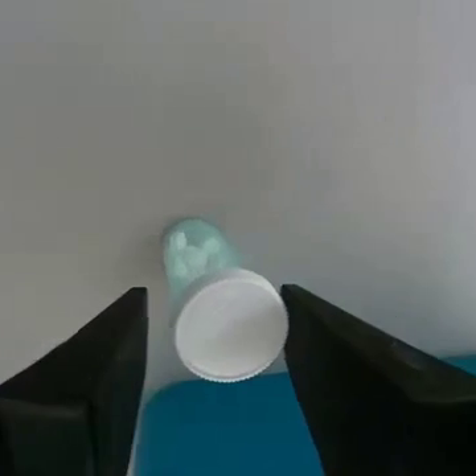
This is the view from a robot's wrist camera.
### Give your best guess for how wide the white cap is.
0.9 in

